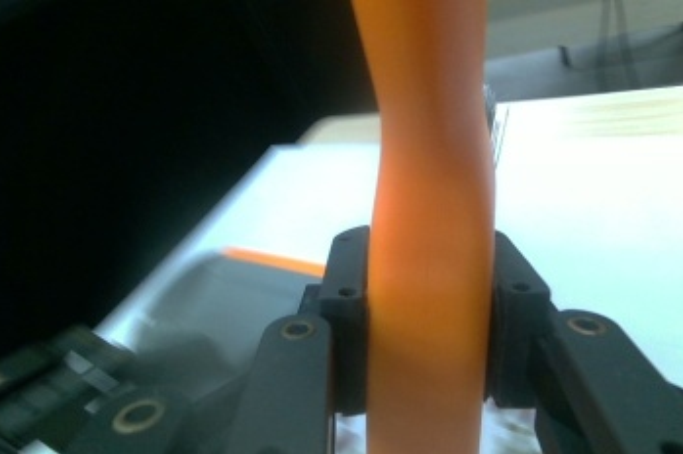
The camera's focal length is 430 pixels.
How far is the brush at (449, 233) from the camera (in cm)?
8.0
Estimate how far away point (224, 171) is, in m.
1.342
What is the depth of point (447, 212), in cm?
7.6
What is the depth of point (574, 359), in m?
0.061
